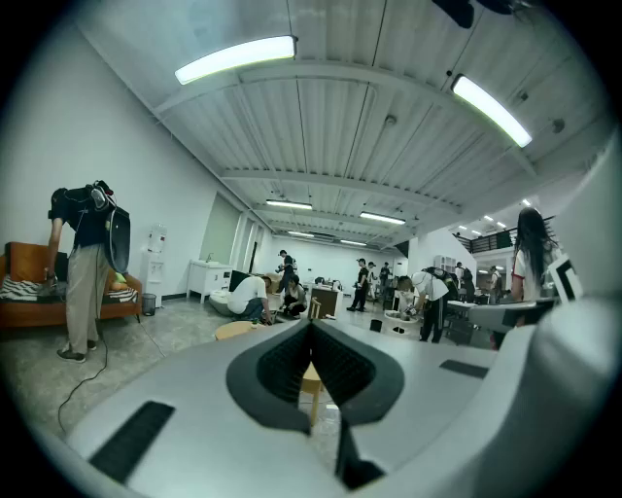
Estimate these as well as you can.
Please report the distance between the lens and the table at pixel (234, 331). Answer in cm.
Close to 104.7 cm.
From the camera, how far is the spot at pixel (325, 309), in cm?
Somewhere near 249.2 cm.
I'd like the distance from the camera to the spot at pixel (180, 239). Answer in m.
The camera is 2.244 m from the spot at pixel (180, 239).
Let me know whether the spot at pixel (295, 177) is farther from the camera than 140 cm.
yes
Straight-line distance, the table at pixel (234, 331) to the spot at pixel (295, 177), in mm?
roughly 2660 mm
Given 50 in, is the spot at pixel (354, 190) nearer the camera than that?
no
